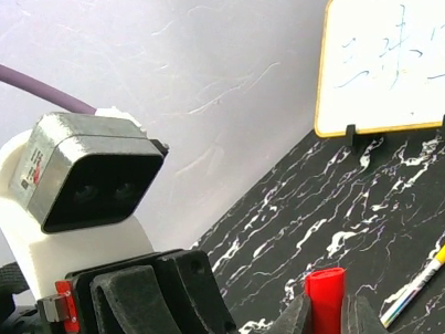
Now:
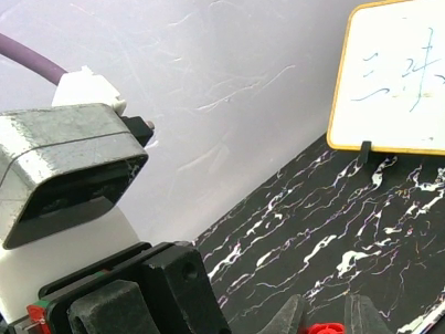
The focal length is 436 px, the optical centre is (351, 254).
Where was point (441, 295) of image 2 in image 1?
[425, 262]
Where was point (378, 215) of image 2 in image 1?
[365, 194]
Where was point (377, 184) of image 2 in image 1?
[364, 165]
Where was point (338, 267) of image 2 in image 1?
[328, 248]
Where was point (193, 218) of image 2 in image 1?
[196, 220]
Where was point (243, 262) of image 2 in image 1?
[241, 255]
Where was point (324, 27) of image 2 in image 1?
[304, 21]
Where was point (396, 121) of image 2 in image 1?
[378, 101]
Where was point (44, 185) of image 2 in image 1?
moved
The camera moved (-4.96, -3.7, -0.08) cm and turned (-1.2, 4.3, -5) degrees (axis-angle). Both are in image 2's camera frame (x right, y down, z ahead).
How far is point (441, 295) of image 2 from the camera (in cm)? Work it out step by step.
Same point in image 1: (425, 262)
Lens distortion: small
With the camera's turn undone = (425, 262) rotated by (1.2, -4.3, 5) degrees = (391, 258)
Shift in x = 391 − 441 = -50 px
Pixels from centre = 391 − 351 = 40 px
Depth = (focal length × move right − pixels from centre × move ahead) / shift = (436 × (-4.96) − 40 × (-0.08)) / (-50) = (-2162.56 − (-3.2)) / (-50) = -2159.36 / (-50) = 43.2 cm
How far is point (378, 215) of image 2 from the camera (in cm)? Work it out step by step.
Same point in image 1: (365, 194)
Lens distortion: small
With the camera's turn undone = (365, 194) rotated by (1.2, -4.3, 5) degrees = (338, 185)
Shift in x = 338 − 378 = -40 px
Pixels from centre = 338 − 351 = -13 px
Depth = (focal length × move right − pixels from centre × move ahead) / shift = (436 × (-4.96) − (-13) × (-0.08)) / (-40) = (-2162.56 − 1.04) / (-40) = -2163.6 / (-40) = 54.1 cm
